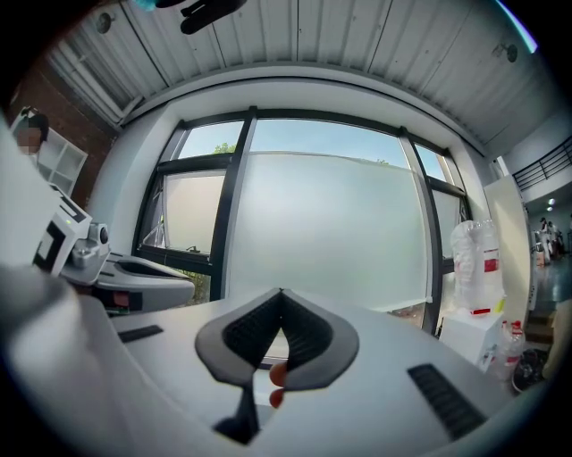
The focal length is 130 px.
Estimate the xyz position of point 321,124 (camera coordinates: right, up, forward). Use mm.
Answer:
(361, 1013, 1142)

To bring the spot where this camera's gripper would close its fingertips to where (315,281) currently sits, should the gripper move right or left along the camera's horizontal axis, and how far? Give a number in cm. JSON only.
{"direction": "right", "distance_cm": 20.0}

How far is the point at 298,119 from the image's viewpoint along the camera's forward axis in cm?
114.1

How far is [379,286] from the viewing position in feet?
2.64

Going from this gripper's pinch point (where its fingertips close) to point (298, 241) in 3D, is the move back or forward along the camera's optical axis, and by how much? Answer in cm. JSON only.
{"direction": "forward", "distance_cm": 77.7}

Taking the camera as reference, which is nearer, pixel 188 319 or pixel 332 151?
pixel 188 319

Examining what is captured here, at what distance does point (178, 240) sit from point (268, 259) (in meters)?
0.97

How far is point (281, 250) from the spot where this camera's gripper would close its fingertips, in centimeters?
77.5

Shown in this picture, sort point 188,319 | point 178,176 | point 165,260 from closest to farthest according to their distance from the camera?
1. point 188,319
2. point 165,260
3. point 178,176

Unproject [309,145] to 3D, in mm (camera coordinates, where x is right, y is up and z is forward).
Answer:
(214, 699, 1073)

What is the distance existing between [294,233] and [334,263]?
337 millimetres

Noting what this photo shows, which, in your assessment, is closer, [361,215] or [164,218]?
[361,215]

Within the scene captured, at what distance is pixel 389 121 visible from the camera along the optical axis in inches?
40.58

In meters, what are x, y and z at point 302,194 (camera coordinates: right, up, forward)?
(0.125, 0.228, 0.953)

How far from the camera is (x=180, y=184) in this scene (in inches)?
42.06

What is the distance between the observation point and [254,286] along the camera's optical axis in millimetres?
828

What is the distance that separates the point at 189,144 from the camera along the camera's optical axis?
1.16 m

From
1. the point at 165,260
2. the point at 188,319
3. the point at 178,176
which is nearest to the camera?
the point at 188,319

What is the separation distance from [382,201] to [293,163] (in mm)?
776

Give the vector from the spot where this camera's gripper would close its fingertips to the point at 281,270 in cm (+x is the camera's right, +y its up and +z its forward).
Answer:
(-1.9, -23.9, 73.9)

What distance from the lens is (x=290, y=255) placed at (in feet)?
2.84

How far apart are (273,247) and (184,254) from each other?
62.4cm

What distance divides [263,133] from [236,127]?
330 mm

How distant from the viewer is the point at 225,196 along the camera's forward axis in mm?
849

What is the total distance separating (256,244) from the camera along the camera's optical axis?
2.906 ft

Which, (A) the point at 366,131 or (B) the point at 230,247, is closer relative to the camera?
(B) the point at 230,247

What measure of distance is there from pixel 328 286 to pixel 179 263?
103.4cm
